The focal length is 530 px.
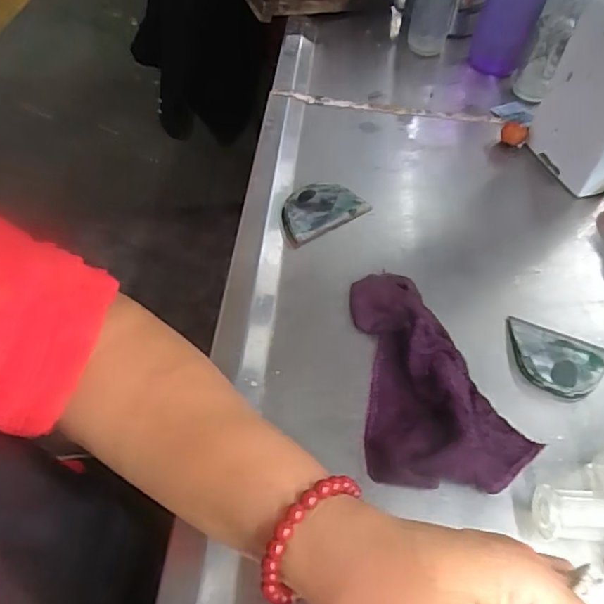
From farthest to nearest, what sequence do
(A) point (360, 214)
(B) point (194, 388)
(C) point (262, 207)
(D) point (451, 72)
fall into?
1. (D) point (451, 72)
2. (C) point (262, 207)
3. (A) point (360, 214)
4. (B) point (194, 388)

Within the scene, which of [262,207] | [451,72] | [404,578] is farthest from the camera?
[451,72]

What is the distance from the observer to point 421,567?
0.634 feet

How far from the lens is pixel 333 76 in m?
0.686

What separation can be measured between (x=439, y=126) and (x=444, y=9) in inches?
6.95

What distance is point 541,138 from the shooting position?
58.7 centimetres

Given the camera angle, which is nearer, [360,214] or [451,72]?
[360,214]

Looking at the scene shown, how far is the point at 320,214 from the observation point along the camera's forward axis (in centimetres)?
50.3

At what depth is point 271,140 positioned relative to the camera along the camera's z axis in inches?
23.01

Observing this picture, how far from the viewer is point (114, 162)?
1735 millimetres

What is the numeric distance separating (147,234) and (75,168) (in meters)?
0.665

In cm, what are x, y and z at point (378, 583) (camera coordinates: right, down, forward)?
(2.8, 9.9, 19.4)

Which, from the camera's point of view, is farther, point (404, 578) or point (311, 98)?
point (311, 98)

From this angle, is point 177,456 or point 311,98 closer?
point 177,456

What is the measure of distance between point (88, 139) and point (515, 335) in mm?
1656

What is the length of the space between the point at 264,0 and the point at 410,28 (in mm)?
209

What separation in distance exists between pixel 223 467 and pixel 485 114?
0.566m

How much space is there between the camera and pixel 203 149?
1.630 m

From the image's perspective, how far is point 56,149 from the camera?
1746mm

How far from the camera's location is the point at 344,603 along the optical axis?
0.653ft

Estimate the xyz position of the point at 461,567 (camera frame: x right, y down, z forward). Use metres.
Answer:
(0.058, 0.094, 0.194)

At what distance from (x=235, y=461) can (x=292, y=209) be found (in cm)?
30.5

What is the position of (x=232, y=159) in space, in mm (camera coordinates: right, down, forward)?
(-219, -461, 1648)
